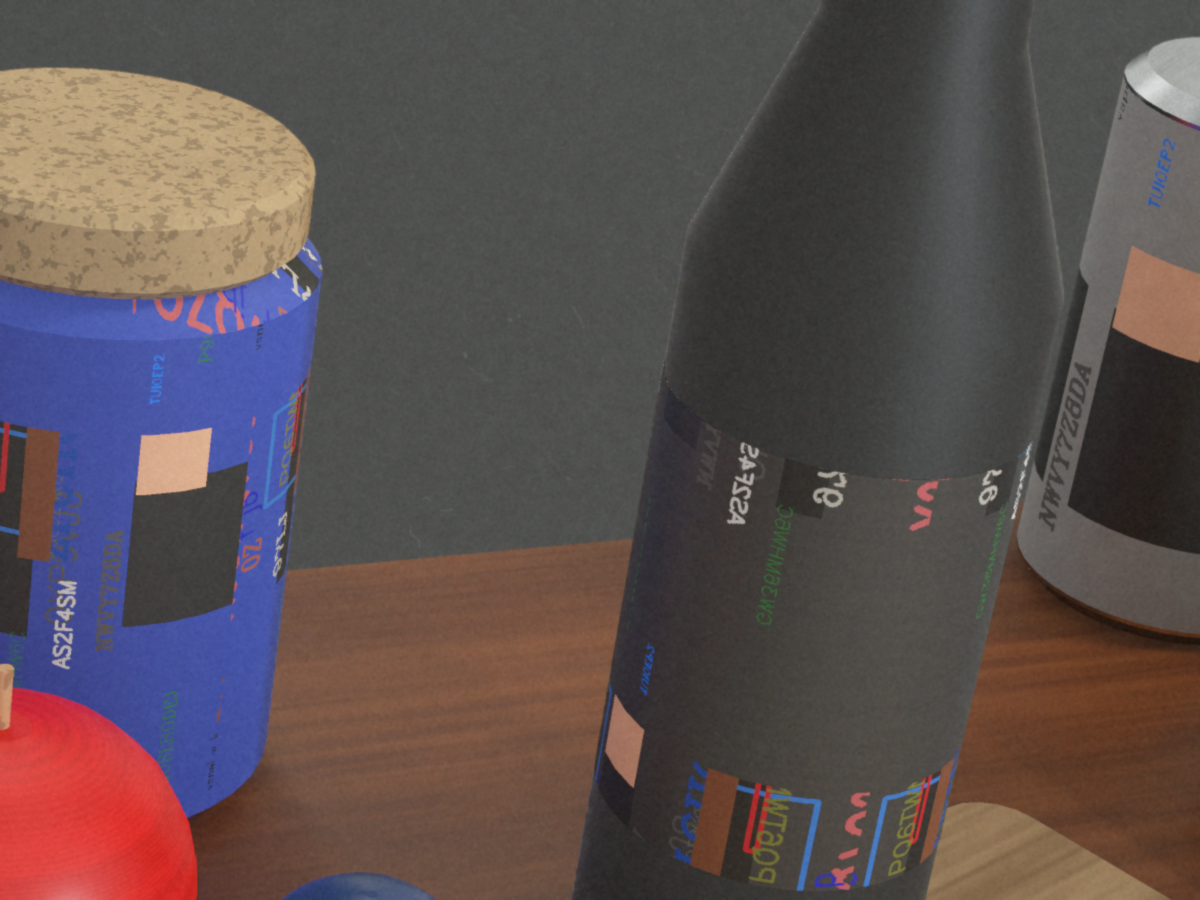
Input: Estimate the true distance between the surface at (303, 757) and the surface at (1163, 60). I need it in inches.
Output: 9.4
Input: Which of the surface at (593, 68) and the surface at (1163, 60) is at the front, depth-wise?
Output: surface at (1163, 60)
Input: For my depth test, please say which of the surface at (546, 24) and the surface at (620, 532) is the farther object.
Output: surface at (546, 24)
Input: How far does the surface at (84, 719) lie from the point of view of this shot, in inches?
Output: 19.0
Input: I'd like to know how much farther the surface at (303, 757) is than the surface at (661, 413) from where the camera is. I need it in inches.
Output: 4.0
